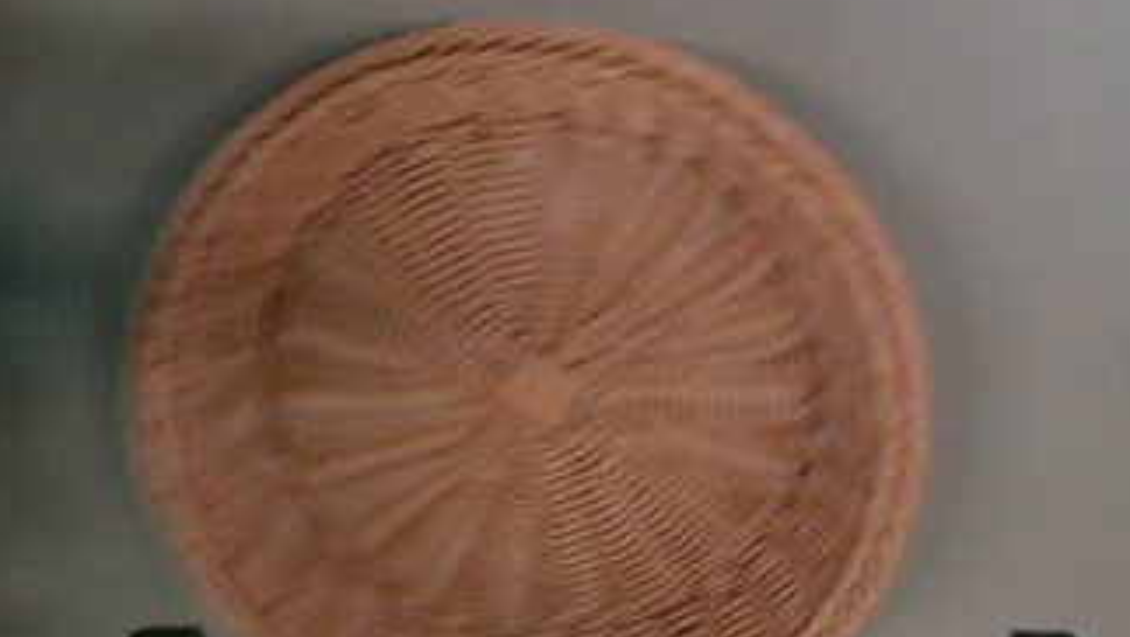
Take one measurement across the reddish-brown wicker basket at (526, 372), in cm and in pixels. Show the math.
Actual size ≈ 28.8 cm
Edge pixels: (134, 399), (925, 399)
Size in the image = 925 - 134 = 791 px
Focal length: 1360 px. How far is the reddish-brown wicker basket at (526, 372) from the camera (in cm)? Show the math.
Distance = focal length · actual size / size in the image = 1360 · 28.8 / 791 = 49.5 cm
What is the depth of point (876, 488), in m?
0.502
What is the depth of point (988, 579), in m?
0.570
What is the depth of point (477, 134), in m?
0.514
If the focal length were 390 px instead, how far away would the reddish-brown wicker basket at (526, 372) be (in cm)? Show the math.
Distance = focal length · actual size / size in the image = 390 · 28.8 / 791 = 14.2 cm
